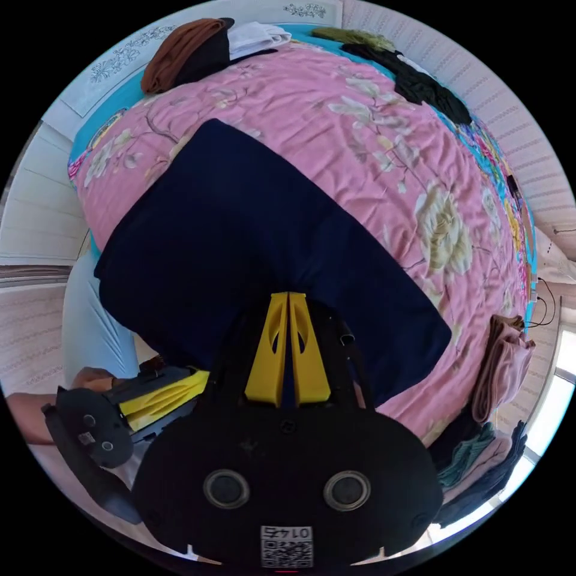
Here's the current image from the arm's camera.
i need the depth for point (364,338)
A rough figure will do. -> 6in
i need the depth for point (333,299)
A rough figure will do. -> 6in
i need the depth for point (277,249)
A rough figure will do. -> 6in
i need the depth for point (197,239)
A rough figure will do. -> 6in
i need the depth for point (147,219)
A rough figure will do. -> 6in
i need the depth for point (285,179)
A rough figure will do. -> 6in
